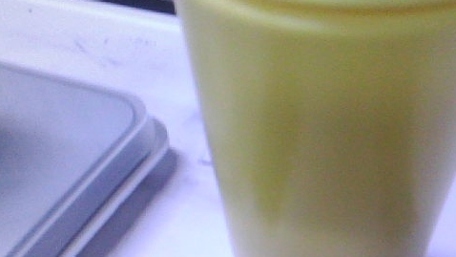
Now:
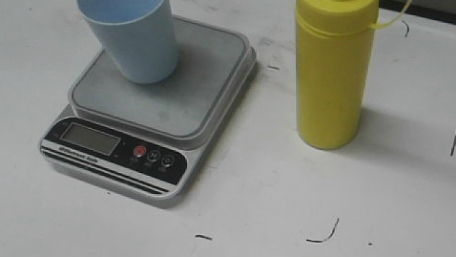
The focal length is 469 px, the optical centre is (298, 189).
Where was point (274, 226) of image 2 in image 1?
out of view
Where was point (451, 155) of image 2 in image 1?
out of view
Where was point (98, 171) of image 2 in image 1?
out of view
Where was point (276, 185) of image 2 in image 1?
out of view
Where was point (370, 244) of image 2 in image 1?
out of view
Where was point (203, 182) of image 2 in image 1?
out of view
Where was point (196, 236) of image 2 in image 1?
out of view
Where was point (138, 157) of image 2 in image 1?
out of view
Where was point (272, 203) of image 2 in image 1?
out of view
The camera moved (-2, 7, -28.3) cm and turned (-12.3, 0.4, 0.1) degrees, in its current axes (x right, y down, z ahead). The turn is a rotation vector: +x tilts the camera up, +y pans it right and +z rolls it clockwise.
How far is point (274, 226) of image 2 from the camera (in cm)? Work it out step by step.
Same point in image 1: out of view, so can't triangulate
Estimated depth ≈ 42.2 cm
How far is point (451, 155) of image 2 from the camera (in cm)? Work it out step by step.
Same point in image 1: out of view, so can't triangulate
Estimated depth ≈ 46.4 cm
